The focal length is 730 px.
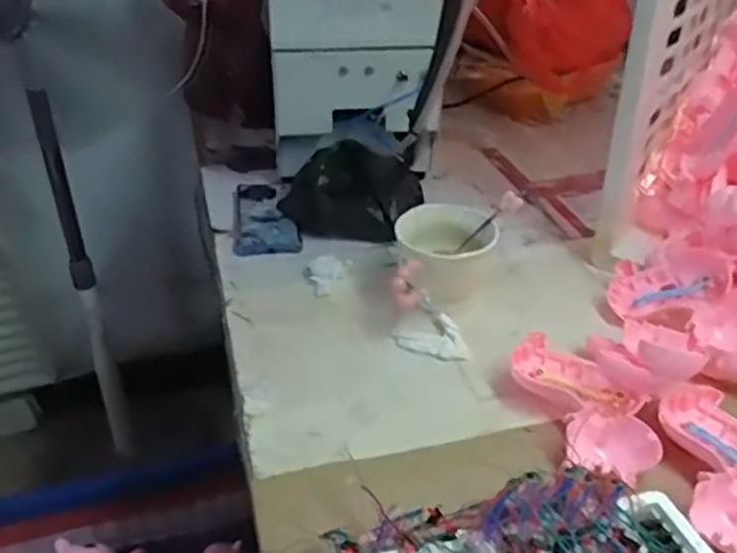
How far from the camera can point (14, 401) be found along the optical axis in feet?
5.410

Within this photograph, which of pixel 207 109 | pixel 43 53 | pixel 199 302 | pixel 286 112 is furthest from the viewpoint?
pixel 199 302

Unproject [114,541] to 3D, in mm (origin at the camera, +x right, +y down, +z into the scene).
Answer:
(-340, 355, 974)

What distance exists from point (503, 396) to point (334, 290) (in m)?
0.225

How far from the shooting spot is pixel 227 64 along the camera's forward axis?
1185 millimetres

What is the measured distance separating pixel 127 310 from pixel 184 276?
0.444 ft

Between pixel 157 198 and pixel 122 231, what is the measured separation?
3.70 inches

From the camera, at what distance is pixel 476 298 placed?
78.8cm

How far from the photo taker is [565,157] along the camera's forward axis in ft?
4.190

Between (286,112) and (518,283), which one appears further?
(286,112)

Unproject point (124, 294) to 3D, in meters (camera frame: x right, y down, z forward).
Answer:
(-0.481, 0.036, 1.435)

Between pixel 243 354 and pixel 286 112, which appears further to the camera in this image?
pixel 286 112

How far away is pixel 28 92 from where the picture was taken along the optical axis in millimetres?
1072

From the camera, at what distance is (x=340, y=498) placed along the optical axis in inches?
21.43

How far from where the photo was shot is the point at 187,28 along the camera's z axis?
111.1 centimetres

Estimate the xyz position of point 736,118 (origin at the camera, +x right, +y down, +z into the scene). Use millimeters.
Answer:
(386, -165, 763)

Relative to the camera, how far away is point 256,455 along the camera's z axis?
610mm

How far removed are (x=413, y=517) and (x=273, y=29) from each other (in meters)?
0.619

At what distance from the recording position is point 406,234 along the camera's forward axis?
2.535ft

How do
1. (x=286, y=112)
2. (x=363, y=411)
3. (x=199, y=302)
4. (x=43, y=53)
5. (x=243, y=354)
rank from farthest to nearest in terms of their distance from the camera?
(x=199, y=302) > (x=43, y=53) > (x=286, y=112) > (x=243, y=354) > (x=363, y=411)

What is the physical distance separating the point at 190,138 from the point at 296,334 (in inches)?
24.34

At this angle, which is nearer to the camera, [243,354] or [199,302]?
[243,354]

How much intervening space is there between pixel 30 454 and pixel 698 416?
164.6cm
